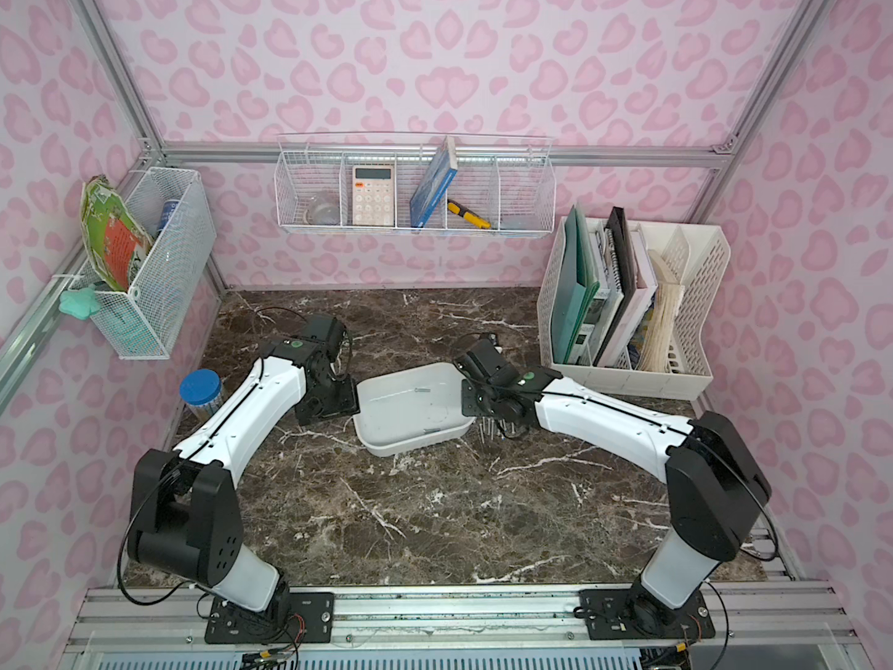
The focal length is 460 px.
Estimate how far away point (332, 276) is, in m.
1.253
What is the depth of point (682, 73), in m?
0.870
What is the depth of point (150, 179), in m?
0.899
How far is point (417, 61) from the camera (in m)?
0.859
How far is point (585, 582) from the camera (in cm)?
78.7
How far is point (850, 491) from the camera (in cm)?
74.6
